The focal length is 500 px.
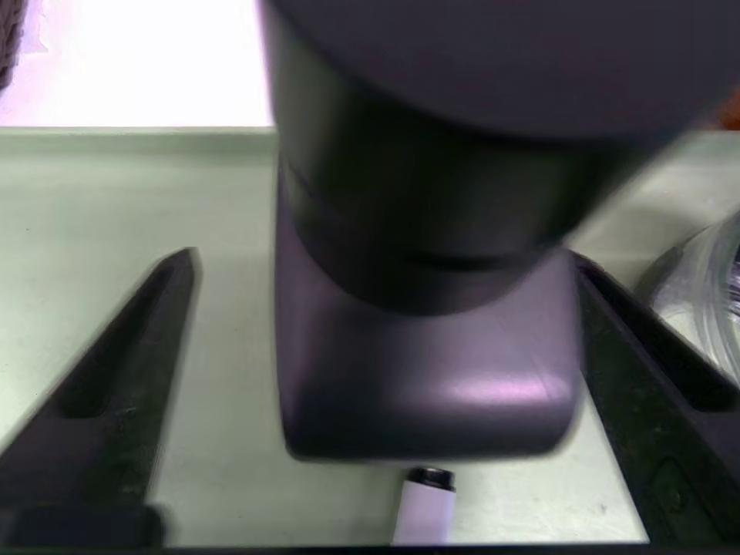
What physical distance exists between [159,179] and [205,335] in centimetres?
5.8

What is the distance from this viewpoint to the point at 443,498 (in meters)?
0.136

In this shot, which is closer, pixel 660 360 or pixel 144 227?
pixel 660 360

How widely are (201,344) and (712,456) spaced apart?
12.7 centimetres

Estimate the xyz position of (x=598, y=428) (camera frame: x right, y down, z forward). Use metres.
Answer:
(0.068, 0.045, 0.155)

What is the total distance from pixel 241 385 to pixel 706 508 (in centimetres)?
11.4

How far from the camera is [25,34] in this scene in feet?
0.590

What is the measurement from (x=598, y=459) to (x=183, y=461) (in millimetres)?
122

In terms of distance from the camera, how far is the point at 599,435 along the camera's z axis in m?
0.155

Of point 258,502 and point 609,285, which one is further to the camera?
point 258,502

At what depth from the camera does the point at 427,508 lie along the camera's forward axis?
13.6 cm

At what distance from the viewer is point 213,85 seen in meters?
0.181

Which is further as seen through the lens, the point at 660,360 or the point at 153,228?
the point at 153,228

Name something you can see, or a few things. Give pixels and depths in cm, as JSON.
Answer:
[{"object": "black bottle", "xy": [425, 386], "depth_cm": 7.0}]

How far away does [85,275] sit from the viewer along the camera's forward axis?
0.505 ft

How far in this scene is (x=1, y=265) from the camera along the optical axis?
0.152 metres

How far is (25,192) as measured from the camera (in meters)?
0.160

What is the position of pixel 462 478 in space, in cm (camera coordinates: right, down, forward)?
(2.6, 5.8, 14.7)
